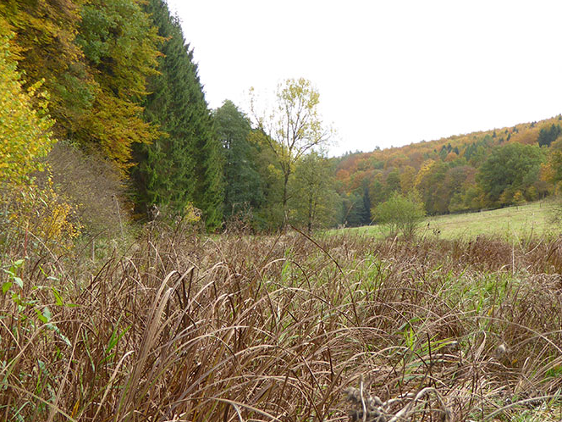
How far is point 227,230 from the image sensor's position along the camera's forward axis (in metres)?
6.05

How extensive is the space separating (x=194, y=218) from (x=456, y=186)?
5894 centimetres

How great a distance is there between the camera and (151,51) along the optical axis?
64.4 ft

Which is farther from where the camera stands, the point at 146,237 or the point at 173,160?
the point at 173,160

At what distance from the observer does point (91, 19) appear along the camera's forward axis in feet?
57.1

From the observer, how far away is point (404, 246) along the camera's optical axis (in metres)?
6.13

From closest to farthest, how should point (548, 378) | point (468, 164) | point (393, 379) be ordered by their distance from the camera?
point (393, 379)
point (548, 378)
point (468, 164)

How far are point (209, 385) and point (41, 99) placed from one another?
54.8 ft

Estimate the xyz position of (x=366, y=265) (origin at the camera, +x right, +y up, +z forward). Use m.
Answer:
(0.92, -0.59, 4.55)

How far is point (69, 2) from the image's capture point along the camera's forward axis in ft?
48.8

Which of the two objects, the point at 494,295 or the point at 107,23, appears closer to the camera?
the point at 494,295

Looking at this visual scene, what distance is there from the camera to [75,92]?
53.3ft

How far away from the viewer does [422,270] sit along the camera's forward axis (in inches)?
147

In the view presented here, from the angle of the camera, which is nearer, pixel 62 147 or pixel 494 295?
pixel 494 295

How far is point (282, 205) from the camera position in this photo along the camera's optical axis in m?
29.8

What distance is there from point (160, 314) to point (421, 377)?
51.5 inches

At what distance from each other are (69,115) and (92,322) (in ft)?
53.3

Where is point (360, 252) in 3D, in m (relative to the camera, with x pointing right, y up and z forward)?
(1.07, -0.57, 5.70)

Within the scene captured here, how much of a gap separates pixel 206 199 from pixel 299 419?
26.4 metres

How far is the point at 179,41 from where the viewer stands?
27943 mm

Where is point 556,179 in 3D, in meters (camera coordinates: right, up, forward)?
(12.19, 1.40, 18.23)

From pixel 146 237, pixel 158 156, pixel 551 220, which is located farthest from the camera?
pixel 158 156

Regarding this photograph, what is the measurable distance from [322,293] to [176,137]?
77.1 feet
